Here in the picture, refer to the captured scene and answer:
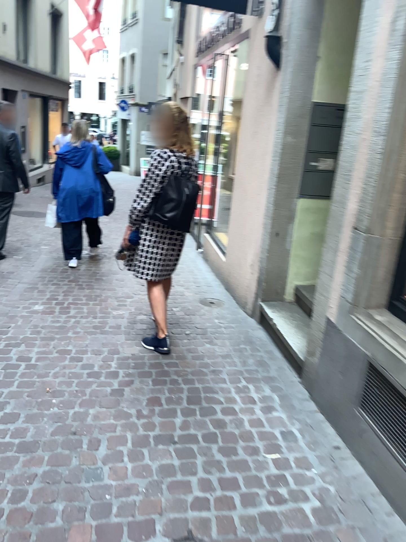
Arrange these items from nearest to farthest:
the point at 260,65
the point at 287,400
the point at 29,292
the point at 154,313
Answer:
the point at 287,400
the point at 154,313
the point at 260,65
the point at 29,292

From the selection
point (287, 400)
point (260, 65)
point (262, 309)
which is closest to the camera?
point (287, 400)

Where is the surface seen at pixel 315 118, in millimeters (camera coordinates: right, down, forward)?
(809, -1049, 3234)

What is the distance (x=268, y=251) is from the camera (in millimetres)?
3516

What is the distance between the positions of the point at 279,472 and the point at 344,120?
1735 millimetres

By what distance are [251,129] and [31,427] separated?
120 inches

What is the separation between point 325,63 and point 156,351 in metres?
2.28

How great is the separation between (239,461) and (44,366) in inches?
54.5

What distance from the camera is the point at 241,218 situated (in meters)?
4.22

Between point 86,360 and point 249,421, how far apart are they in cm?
115

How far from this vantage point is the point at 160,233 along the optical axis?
2.92 meters

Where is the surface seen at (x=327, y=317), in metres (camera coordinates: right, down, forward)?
(0.67, 0.28, 2.40)

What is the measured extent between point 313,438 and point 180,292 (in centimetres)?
242

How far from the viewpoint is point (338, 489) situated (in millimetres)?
1894

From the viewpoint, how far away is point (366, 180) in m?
2.07

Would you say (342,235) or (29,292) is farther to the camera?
(29,292)

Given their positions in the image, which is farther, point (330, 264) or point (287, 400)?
point (287, 400)

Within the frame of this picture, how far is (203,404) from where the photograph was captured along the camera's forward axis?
2.48 m

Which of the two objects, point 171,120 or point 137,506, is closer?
point 137,506

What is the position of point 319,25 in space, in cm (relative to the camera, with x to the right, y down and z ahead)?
(79, -162, 306)

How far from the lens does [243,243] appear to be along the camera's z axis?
4.12 m

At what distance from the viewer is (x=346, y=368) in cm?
221

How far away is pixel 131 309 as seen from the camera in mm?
3914
